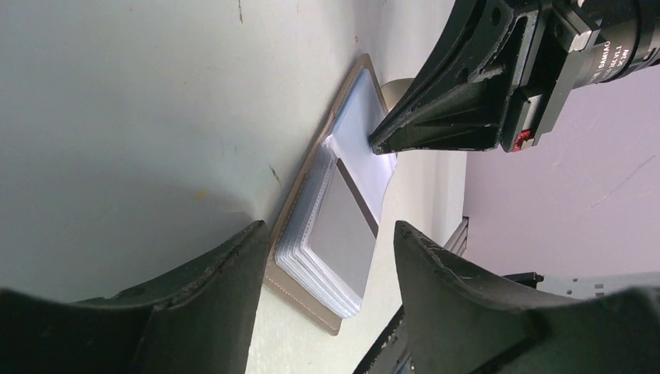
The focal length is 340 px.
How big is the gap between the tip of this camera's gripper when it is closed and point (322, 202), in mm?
20

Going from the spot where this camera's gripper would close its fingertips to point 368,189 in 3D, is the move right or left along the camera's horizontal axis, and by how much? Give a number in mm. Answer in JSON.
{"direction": "right", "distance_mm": 26}

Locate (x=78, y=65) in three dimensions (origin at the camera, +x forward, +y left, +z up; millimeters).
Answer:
(85, 65, 32)

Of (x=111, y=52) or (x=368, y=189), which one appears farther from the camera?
(x=368, y=189)

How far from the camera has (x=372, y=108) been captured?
0.237 meters

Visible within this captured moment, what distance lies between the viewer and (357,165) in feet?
0.705

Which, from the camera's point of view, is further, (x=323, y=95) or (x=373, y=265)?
(x=373, y=265)

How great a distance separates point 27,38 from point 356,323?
0.250 m

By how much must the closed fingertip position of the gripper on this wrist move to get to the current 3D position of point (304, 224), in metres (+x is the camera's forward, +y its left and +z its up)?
(0.006, 0.011, 0.001)

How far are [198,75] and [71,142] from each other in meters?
0.046

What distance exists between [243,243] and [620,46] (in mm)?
199

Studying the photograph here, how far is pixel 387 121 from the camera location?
0.219m

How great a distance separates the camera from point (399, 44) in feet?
0.946

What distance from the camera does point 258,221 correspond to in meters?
0.147

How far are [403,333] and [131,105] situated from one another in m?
0.362

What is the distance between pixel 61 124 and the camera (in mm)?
83

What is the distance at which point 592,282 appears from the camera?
375 millimetres

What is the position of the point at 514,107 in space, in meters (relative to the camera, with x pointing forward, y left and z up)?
(0.184, -0.101, 0.045)

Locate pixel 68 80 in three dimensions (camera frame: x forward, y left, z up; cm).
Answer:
(8.4, 6.7, 2.7)

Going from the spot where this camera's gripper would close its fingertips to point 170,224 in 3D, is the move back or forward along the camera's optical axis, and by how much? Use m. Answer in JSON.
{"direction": "back", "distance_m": 0.037}

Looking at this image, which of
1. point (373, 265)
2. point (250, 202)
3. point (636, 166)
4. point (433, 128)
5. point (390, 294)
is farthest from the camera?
point (636, 166)

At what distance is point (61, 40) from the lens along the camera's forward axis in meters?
0.082

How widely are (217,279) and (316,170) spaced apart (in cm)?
9.8

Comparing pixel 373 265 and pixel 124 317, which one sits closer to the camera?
pixel 124 317

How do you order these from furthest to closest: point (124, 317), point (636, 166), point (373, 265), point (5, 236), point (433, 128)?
point (636, 166) > point (373, 265) > point (433, 128) > point (5, 236) > point (124, 317)

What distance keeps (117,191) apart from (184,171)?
0.075ft

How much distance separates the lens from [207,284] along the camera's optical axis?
8.1 cm
